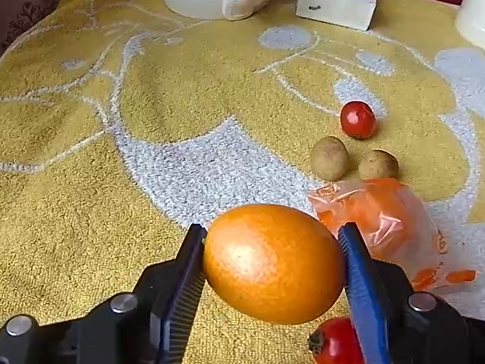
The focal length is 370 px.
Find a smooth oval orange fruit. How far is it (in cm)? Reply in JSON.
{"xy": [273, 270], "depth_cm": 9.5}
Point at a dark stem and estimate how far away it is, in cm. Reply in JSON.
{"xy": [316, 341], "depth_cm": 15.0}
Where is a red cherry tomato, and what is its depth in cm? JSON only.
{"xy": [357, 119], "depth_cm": 27.1}
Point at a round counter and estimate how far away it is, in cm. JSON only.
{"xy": [49, 198], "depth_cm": 20.5}
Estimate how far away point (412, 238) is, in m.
0.167
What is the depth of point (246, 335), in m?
0.165
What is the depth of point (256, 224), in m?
0.102
